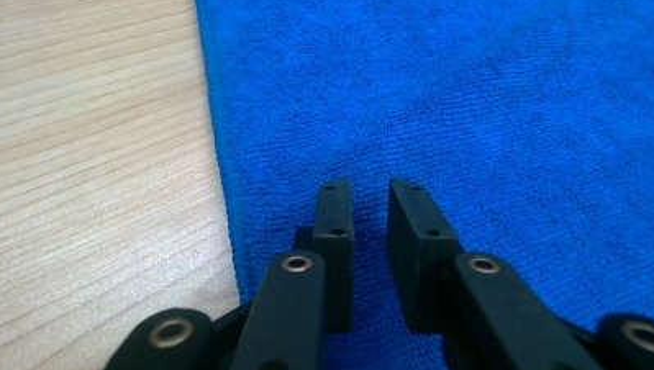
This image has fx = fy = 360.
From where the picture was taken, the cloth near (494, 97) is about 160 millimetres away.
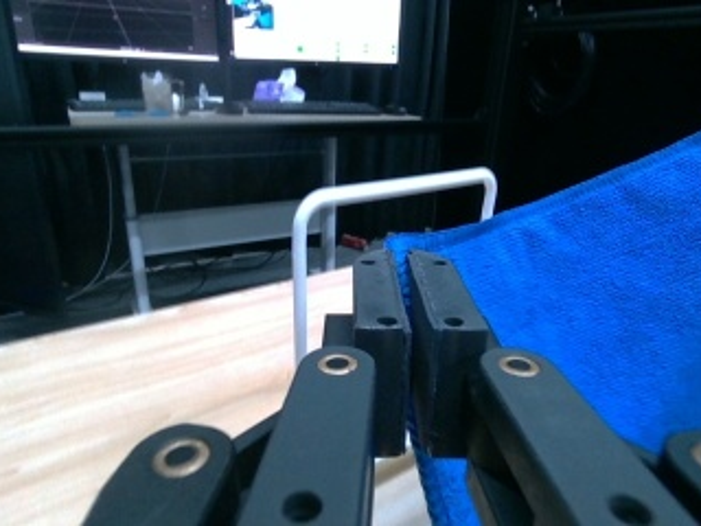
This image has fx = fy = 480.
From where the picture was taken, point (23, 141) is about 906 millimetres away.
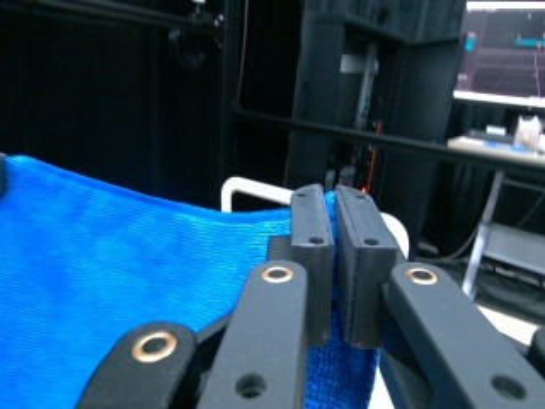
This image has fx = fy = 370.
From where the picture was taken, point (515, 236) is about 1449 millimetres away.
